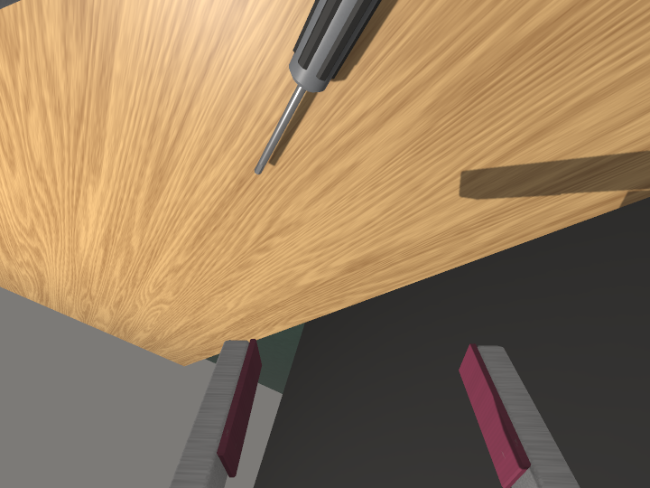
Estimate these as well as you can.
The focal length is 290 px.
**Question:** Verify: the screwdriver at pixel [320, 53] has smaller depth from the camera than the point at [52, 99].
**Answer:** Yes.

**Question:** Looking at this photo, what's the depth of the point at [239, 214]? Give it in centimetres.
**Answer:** 26.2 cm.

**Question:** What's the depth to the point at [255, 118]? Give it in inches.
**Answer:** 7.3 in.

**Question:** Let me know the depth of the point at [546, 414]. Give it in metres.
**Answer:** 0.409 m.

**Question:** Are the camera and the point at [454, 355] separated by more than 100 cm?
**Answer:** No.

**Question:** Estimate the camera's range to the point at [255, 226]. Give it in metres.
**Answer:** 0.268 m.

